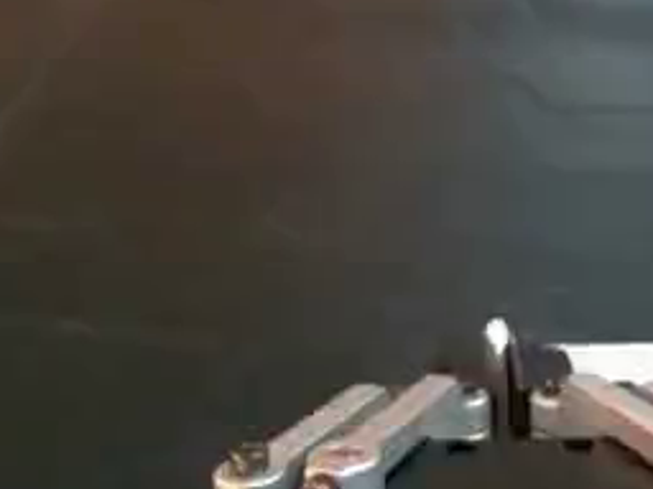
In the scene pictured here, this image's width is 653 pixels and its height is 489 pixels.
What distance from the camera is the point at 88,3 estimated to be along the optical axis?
0.371 m

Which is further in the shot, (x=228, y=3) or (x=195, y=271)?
(x=228, y=3)

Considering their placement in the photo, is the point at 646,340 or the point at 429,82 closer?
the point at 646,340

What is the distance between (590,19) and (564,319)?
16.7 cm

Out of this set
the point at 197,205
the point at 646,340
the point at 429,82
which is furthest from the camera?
the point at 429,82

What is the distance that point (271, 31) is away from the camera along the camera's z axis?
348mm

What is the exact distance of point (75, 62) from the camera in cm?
34.1

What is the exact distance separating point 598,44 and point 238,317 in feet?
0.623

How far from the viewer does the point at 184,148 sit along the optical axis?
30.1 centimetres

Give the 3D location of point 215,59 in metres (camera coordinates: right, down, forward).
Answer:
(-0.043, -0.073, 0.337)

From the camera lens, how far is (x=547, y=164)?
0.283 metres

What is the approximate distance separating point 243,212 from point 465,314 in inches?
3.16

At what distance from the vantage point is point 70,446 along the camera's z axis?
0.223 metres

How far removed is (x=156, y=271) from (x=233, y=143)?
2.36 inches

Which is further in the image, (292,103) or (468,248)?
(292,103)

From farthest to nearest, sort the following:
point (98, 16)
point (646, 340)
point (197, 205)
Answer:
point (98, 16), point (197, 205), point (646, 340)

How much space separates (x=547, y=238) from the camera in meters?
0.259

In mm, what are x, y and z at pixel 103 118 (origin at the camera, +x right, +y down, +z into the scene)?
(-78, -46, 315)

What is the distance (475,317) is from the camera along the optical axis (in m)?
0.240

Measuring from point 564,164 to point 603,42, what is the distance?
0.082m

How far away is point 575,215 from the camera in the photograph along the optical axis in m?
0.265

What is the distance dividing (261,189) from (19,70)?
0.401 feet

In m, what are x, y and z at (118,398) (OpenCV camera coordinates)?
(-0.052, 0.039, 0.231)
